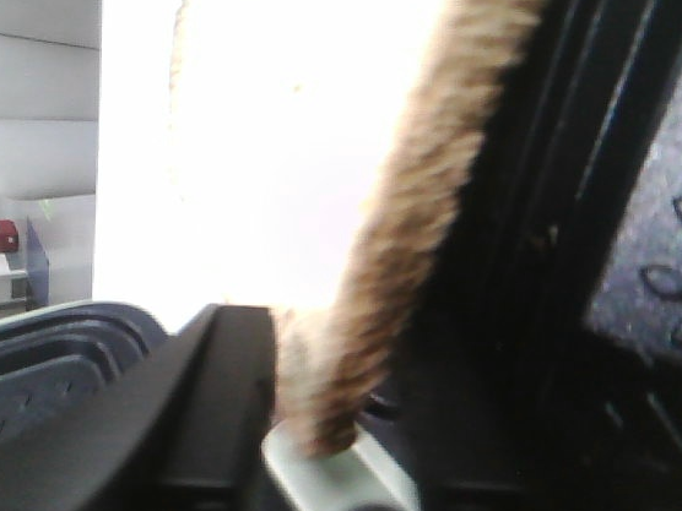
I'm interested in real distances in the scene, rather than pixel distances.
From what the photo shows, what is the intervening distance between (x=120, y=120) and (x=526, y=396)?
1.447ft

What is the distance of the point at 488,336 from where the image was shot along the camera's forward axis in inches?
4.84

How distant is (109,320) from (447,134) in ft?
0.492

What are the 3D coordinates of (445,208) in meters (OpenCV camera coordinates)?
(0.018, -0.008, 0.104)

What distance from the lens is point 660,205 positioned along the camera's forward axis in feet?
0.312

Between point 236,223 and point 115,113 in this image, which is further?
point 115,113

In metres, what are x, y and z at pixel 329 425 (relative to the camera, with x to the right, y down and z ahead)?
(-0.002, 0.033, 0.120)

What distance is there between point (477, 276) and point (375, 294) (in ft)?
0.088

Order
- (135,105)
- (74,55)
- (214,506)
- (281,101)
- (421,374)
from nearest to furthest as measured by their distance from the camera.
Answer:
(214,506) < (421,374) < (281,101) < (135,105) < (74,55)

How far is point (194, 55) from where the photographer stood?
184 mm

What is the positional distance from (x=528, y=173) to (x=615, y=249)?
0.020 m

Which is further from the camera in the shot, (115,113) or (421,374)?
(115,113)

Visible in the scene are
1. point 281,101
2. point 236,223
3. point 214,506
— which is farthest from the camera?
point 236,223

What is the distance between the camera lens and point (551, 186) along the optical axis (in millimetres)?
108

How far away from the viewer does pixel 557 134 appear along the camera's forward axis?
0.105 metres

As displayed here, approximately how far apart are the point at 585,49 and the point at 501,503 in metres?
0.072

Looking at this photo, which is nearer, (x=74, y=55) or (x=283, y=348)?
(x=283, y=348)

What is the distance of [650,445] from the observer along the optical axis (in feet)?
0.333

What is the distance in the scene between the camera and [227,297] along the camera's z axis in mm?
170

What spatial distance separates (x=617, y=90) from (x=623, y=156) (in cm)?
1.1

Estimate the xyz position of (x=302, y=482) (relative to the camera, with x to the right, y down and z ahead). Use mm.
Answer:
(-9, 53, 146)

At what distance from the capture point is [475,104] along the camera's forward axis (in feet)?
0.320

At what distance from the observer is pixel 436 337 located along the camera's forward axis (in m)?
0.109
